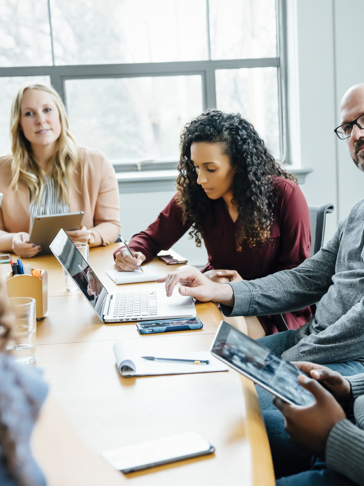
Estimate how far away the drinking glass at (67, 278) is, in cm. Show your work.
Edge pixels: (82, 242), (67, 290)
True span ≈ 16.8 cm
Span in pixels = √((82 - 67)² + (290 - 242)²) = 50 px
Focal length ≈ 560 px
Distance from the camera = focal length × true span / span in pixels = 560 × 16.8 / 50 = 188.2 cm
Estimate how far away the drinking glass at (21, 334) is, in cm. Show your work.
Edge pixels: (22, 297), (21, 364)
True span ≈ 13.7 cm
Span in pixels = √((22 - 21)² + (364 - 297)²) = 67 px
Distance from the camera = focal length × true span / span in pixels = 560 × 13.7 / 67 = 114.5 cm
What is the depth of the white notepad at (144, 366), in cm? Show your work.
Edge pixels: (116, 364), (226, 365)
True span ≈ 21.9 cm
Span in pixels = √((226 - 116)² + (365 - 364)²) = 110 px
Distance from the camera = focal length × true span / span in pixels = 560 × 21.9 / 110 = 111.5 cm
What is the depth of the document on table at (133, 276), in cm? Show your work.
Edge pixels: (107, 275), (161, 275)
True span ≈ 18.6 cm
Span in pixels = 161 - 107 = 54 px
Distance from the camera = focal length × true span / span in pixels = 560 × 18.6 / 54 = 192.9 cm
